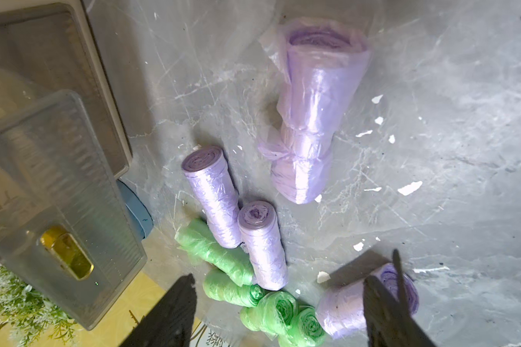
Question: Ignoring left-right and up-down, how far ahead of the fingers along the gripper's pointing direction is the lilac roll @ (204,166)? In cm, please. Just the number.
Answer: 12.7

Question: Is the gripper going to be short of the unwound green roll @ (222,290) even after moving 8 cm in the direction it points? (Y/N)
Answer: Y

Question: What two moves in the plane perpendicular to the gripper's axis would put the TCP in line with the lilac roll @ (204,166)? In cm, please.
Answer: 6.0 to the left, then 2.8 down

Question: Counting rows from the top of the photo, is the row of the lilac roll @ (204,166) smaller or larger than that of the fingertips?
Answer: smaller

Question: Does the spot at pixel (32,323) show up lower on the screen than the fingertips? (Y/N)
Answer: Y

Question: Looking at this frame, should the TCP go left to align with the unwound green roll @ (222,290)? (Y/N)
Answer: Y

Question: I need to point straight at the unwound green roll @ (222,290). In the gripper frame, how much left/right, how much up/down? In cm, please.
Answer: 7.3 to the left, then 25.0 down

